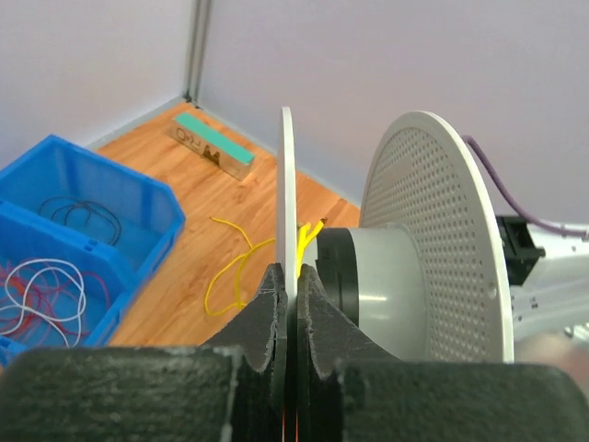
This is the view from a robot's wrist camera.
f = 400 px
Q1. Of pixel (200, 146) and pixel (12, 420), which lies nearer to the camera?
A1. pixel (12, 420)

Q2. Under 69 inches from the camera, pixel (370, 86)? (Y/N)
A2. Y

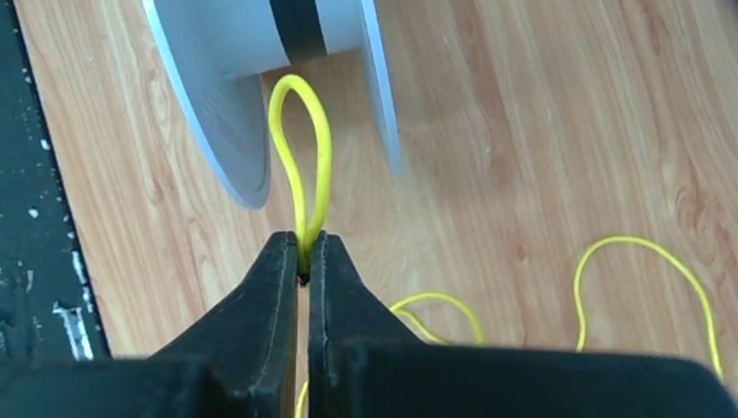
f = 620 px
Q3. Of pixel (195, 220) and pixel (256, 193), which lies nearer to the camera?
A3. pixel (256, 193)

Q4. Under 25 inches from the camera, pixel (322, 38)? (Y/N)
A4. Y

